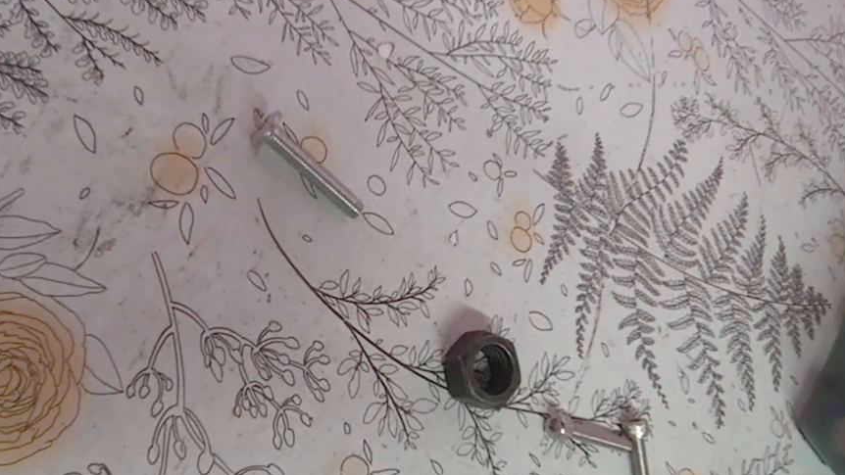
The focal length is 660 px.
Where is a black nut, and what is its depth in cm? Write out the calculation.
Location: (480, 361)
Edges: (444, 370), (520, 370)
Size in the image = 520 - 444 = 76 px
Physical size: about 2.4 cm
Distance from the camera = focal length * physical size / size in the image = 660 * 2.4 / 76 = 20.8 cm
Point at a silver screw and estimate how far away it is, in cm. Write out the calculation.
Location: (271, 133)
Edges: (260, 122), (348, 216)
Size in the image = sqrt((348 - 260)^2 + (216 - 122)^2) = 129 px
Physical size: about 3.6 cm
Distance from the camera = focal length * physical size / size in the image = 660 * 3.6 / 129 = 18.4 cm
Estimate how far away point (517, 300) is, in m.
0.22
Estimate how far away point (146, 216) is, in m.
0.18
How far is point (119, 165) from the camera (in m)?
0.17
